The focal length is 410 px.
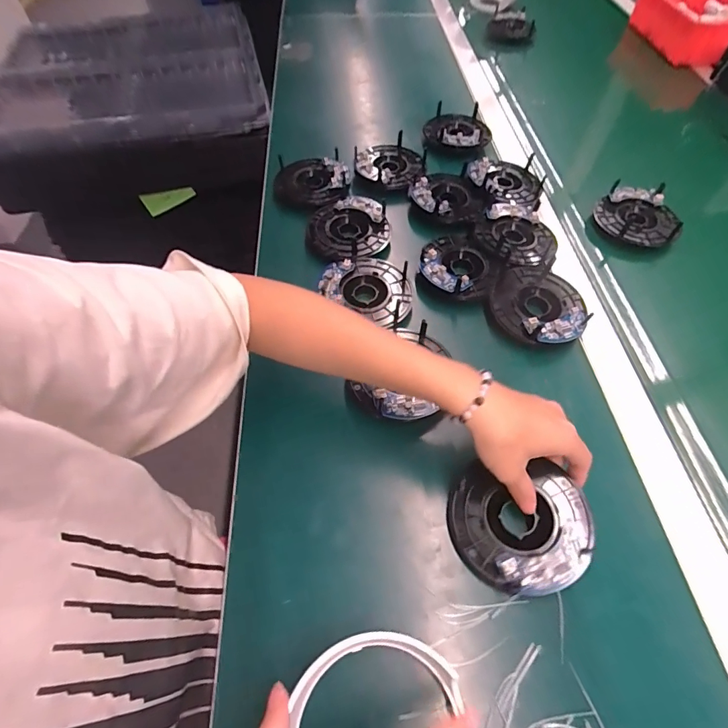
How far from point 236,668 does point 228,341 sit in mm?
217

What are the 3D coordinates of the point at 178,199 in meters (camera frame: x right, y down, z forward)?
(-0.388, -0.344, 0.865)

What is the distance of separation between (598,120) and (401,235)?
1.056 metres

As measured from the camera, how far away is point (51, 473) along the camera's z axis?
7.75 inches

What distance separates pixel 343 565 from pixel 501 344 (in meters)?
0.280

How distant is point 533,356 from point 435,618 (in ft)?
0.901

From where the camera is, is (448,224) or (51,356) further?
(448,224)

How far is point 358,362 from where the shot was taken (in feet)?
0.998

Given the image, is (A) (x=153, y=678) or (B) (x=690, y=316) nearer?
(A) (x=153, y=678)

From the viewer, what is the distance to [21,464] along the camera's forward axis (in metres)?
0.182

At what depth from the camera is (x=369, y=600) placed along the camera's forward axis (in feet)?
0.994

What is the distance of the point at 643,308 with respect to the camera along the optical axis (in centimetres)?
96.6

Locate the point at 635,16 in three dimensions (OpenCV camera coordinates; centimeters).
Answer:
(60.8, -77.7, 92.4)

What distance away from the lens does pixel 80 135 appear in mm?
747

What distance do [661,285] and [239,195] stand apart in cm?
95.0

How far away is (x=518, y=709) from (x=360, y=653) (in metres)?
0.107

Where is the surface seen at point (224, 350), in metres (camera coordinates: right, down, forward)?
(-0.097, -0.009, 0.286)

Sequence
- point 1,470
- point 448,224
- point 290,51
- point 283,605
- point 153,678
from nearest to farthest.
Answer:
point 1,470 → point 153,678 → point 283,605 → point 448,224 → point 290,51

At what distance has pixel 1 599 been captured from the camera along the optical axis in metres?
0.165

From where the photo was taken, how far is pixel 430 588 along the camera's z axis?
30.6 centimetres

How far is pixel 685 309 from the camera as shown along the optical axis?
92.5 cm

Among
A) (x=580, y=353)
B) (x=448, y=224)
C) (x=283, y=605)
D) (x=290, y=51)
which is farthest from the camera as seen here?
(x=290, y=51)

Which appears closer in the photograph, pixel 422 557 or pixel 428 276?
pixel 422 557
